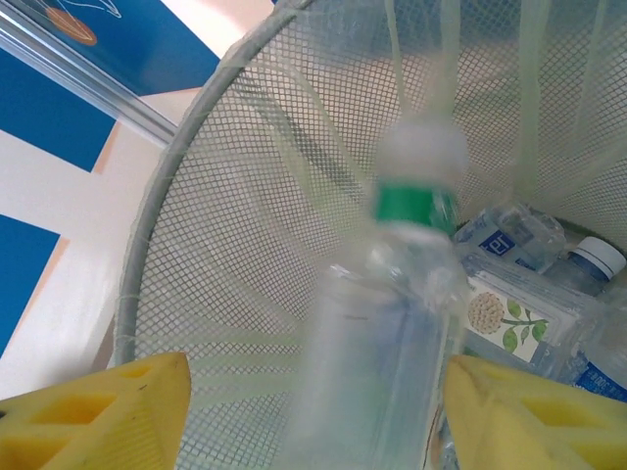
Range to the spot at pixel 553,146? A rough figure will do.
roughly 23 cm
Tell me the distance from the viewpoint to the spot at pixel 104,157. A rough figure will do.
roughly 63 cm
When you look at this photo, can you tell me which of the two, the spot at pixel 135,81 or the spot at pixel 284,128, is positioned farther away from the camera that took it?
the spot at pixel 135,81
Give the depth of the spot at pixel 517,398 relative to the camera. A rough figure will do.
roughly 7 cm
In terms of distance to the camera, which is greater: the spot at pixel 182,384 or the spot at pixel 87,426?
the spot at pixel 182,384
